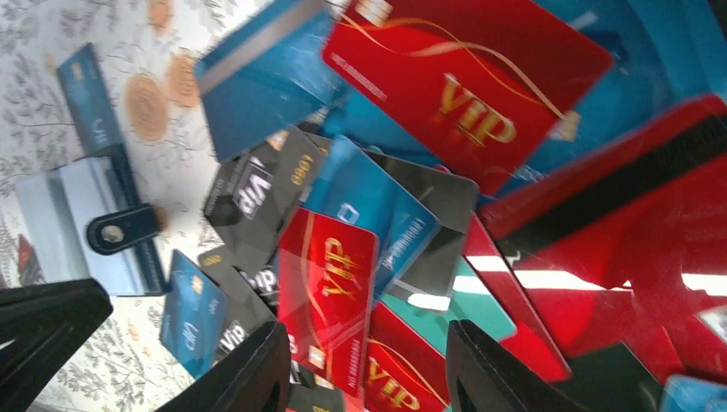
Suppose we store range-from-camera for the teal VIP card @ (476, 306) and the blue card @ (195, 304). Which gets the minimum of the two ranges, the teal VIP card @ (476, 306) or the blue card @ (195, 304)?
=> the teal VIP card
For an arm entering from the right edge of the camera's view, which of the teal VIP card @ (476, 306) or the blue card @ (195, 304) is first in line?
=> the teal VIP card
If the image is split into two equal columns numbered 0 and 1 from the right, which holds the teal VIP card @ (476, 306), column 0 or column 1?
=> column 0
If objects are stored in an array ordered by image column, with index 0 at the left, which gets index 0: the red VIP card @ (327, 252) or the blue card @ (195, 304)?
=> the blue card
First claim: the teal VIP card @ (476, 306) is nearer the camera than the blue card @ (195, 304). Second claim: the blue card @ (195, 304) is nearer the camera than the teal VIP card @ (476, 306). Which is false, the first claim or the second claim?
=> the second claim
